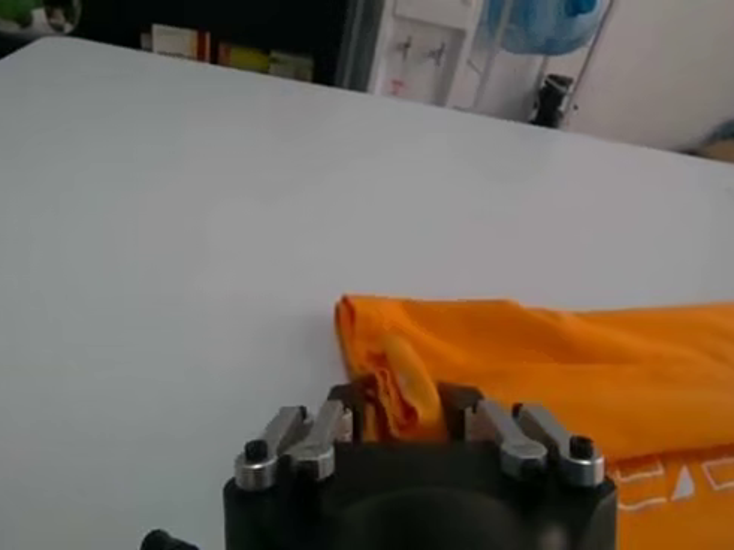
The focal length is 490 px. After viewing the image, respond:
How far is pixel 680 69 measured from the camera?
81.01 inches

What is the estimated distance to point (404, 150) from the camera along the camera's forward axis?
0.433m

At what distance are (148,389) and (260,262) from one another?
9.6 cm

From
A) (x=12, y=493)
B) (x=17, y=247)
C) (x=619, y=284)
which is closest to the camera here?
(x=12, y=493)

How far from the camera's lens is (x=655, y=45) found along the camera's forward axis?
6.493ft

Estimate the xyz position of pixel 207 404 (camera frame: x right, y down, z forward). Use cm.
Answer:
(-6.4, 5.2, 19.7)

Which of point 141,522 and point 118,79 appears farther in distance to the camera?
point 118,79

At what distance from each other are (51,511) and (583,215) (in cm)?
39.3

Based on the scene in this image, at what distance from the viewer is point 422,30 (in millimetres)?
1471

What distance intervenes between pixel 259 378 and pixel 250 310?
0.043 m

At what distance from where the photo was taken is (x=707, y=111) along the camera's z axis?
86.50 inches

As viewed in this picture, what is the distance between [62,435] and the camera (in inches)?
6.92

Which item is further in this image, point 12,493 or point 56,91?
point 56,91

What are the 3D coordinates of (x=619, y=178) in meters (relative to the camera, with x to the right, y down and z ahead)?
(0.256, -0.097, 0.488)

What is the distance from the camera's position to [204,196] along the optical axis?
312 millimetres

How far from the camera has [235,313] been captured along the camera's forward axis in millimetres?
239

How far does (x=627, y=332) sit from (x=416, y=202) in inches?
6.54
